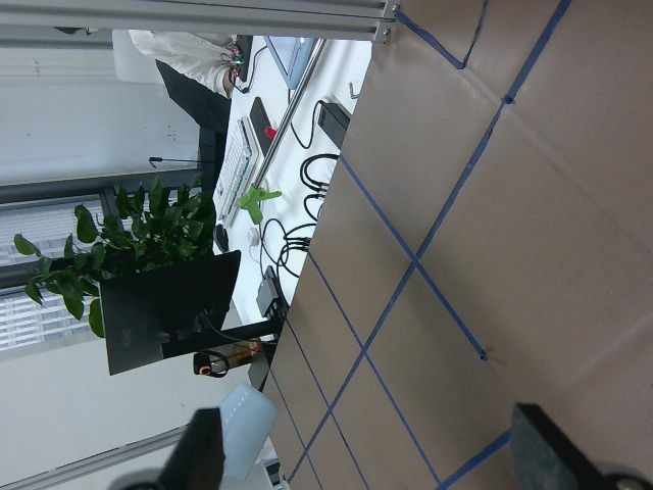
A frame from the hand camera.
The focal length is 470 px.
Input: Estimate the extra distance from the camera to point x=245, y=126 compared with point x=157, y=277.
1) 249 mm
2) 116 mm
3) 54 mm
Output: 1) 249 mm
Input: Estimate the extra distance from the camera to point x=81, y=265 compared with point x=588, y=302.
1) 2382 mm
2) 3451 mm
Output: 1) 2382 mm
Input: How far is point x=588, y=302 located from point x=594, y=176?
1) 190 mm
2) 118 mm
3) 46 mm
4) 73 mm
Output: 2) 118 mm
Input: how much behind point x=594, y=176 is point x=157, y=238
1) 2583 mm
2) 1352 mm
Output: 1) 2583 mm
